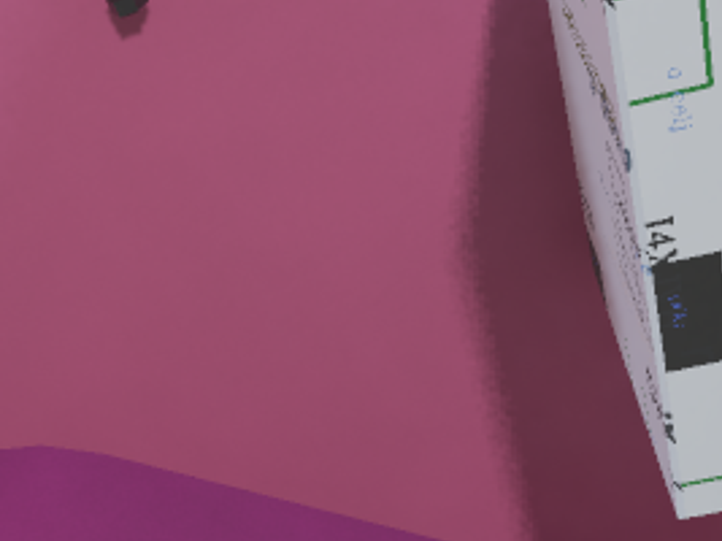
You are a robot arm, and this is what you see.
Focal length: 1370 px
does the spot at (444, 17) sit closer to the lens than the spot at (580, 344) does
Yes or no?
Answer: Yes
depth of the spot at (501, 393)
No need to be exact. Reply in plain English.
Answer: Measured from the camera, the spot at (501, 393) is 22 cm away.
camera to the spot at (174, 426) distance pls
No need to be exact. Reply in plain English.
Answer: The camera is separated from the spot at (174, 426) by 22 cm.
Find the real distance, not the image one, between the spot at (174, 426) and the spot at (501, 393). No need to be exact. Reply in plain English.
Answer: The actual distance between the spot at (174, 426) and the spot at (501, 393) is close to 5 cm.
